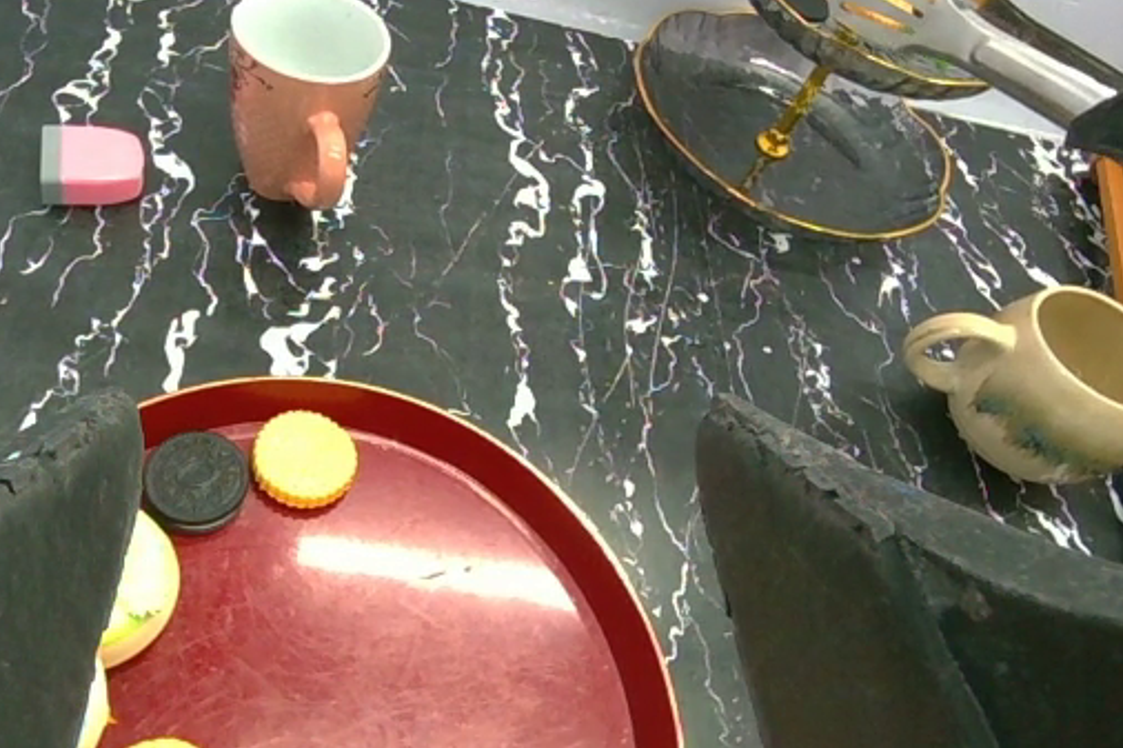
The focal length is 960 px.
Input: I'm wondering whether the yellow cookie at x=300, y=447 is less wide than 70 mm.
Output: Yes
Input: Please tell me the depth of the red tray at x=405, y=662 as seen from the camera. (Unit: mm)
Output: Around 402 mm
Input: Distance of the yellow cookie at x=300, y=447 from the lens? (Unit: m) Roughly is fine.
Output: Around 0.44 m
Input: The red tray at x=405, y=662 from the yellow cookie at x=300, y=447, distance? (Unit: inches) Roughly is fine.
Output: Around 4 in
